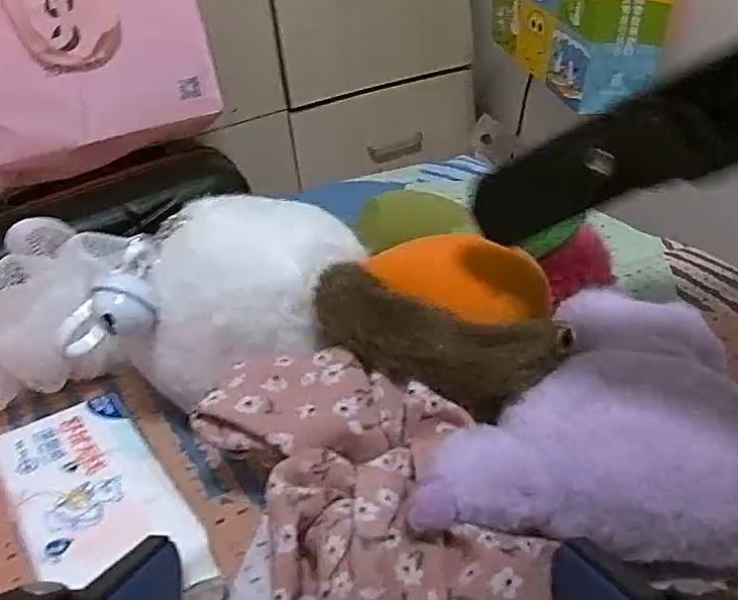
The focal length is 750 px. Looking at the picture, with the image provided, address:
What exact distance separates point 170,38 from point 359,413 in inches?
30.34

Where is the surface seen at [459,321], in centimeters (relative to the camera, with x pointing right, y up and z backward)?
(2.2, -0.5, -18.5)

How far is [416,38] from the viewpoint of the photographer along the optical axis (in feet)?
3.768

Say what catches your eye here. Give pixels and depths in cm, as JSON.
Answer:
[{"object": "crumpled pink floral cloth", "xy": [382, 527], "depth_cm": 15.2}, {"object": "lilac plush", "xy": [636, 457], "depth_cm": 15.1}, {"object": "tissue pack", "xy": [100, 497], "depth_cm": 18.1}, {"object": "white plush toy", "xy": [242, 295], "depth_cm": 18.8}]

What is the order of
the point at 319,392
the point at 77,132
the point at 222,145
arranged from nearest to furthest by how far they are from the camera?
the point at 319,392 < the point at 77,132 < the point at 222,145

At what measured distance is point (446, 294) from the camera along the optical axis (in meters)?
0.193

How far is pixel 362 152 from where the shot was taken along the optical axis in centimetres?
118.4

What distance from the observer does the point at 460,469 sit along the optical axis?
0.153 m

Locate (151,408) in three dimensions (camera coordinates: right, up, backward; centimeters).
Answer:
(-7.3, -3.5, -24.4)

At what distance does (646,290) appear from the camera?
0.281m

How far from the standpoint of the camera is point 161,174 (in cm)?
84.6

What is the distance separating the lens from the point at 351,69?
1.117 meters

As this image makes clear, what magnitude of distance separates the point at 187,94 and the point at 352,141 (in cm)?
37.6

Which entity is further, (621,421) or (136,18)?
(136,18)

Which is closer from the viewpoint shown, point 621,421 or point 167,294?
point 621,421

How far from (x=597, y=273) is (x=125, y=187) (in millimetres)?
696

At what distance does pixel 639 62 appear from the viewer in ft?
2.681

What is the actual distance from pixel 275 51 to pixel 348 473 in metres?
0.968
